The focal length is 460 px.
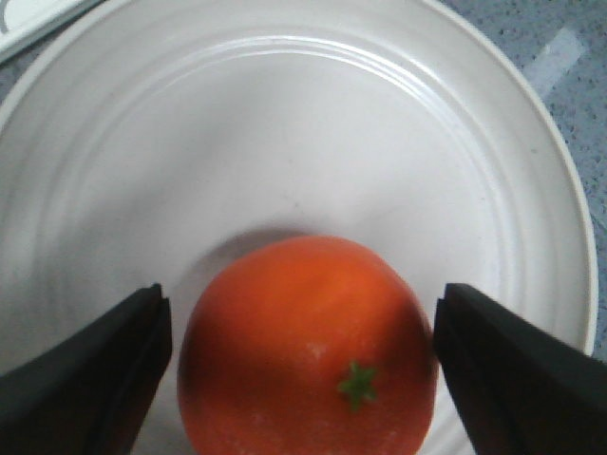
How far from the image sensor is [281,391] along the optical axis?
99 millimetres

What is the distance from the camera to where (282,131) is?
17.0cm

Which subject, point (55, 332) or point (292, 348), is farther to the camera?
point (55, 332)

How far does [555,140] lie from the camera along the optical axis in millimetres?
166

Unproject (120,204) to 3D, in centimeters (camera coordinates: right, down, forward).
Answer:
(-6.0, -0.8, 15.4)

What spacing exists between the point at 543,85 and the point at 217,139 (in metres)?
0.141

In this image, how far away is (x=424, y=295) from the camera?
0.174 m

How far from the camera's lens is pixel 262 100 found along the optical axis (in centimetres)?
16.9

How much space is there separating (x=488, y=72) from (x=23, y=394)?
0.166 m

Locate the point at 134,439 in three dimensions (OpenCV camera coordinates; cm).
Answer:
(-3.4, 4.3, 9.7)

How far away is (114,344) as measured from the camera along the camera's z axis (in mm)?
85

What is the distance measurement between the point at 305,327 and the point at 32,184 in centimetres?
9.7

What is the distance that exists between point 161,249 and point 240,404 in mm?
70

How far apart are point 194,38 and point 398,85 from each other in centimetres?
7.7

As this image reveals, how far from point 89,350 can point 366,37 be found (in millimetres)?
139

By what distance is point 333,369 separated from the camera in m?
0.098

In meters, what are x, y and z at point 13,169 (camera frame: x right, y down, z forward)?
(-0.083, -0.017, 0.134)

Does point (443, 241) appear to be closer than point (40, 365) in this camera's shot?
No

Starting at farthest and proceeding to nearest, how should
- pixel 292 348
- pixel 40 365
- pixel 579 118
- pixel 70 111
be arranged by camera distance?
pixel 579 118
pixel 70 111
pixel 292 348
pixel 40 365

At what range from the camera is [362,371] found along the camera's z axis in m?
0.099

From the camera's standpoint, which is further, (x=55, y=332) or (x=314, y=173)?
(x=314, y=173)

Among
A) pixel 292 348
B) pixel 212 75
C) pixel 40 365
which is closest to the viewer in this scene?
pixel 40 365

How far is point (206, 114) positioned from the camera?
164mm
